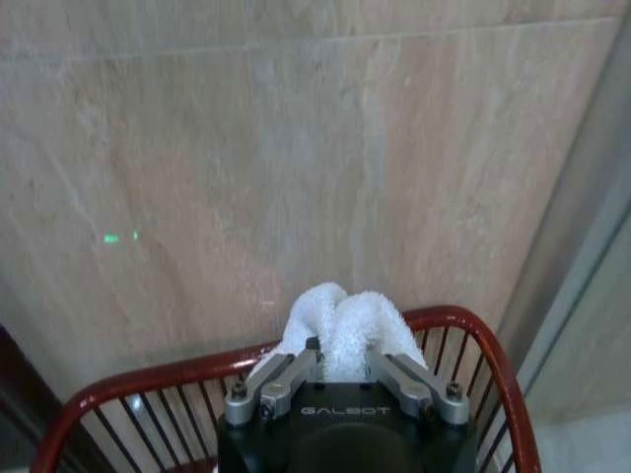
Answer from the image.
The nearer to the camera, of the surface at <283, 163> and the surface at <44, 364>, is the surface at <283, 163>.
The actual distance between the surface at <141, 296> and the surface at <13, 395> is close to 15.5 cm.
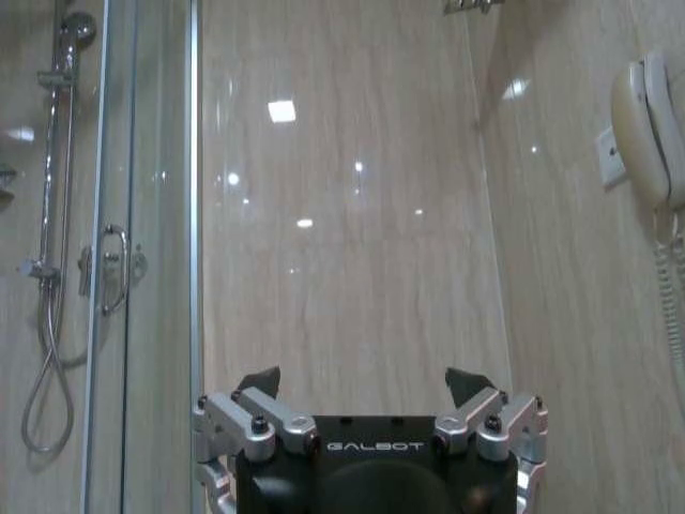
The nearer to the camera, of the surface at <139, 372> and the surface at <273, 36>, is the surface at <139, 372>.
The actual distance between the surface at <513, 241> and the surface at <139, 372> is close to 129.1 cm.
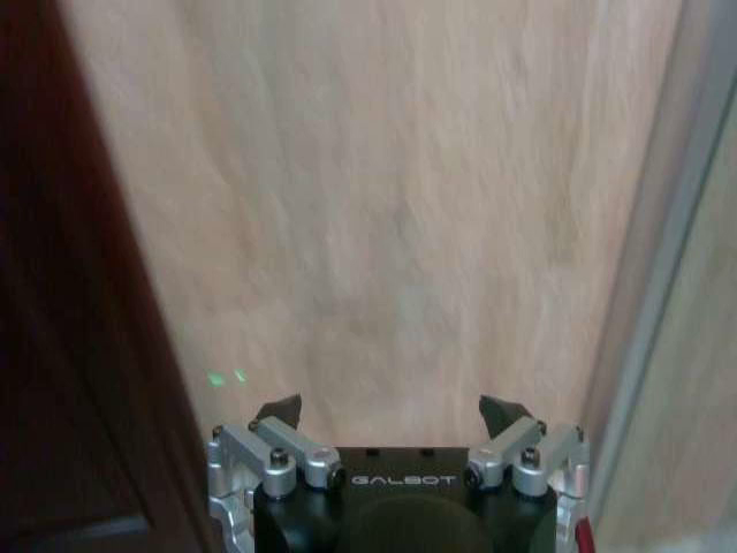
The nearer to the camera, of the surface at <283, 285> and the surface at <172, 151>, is the surface at <172, 151>.
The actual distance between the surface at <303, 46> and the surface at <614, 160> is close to 32.9 cm.
